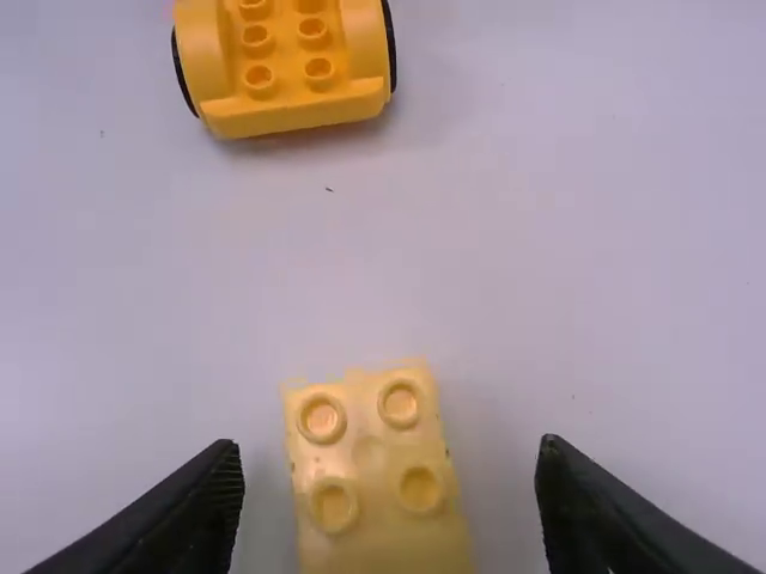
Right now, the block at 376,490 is 6 millimeters from the gripper tips.
